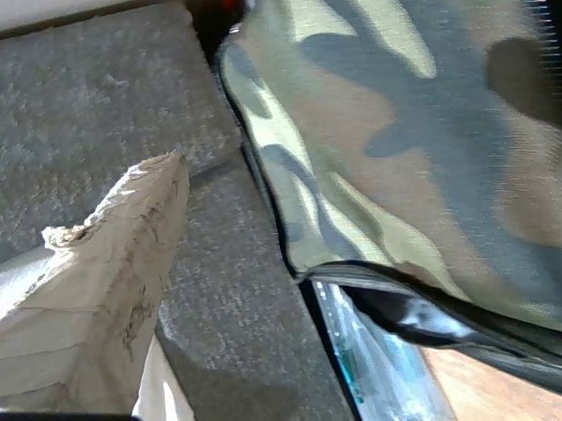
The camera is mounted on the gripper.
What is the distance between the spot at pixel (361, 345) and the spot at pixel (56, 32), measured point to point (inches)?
About 22.6 in
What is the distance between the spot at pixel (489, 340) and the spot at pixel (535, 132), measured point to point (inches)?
About 4.0 in
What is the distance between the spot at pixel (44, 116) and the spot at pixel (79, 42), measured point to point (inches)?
About 4.2 in
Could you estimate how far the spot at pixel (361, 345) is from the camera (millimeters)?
About 699 mm
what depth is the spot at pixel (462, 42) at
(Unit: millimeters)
About 149 mm
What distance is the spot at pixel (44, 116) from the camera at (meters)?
About 0.665 m
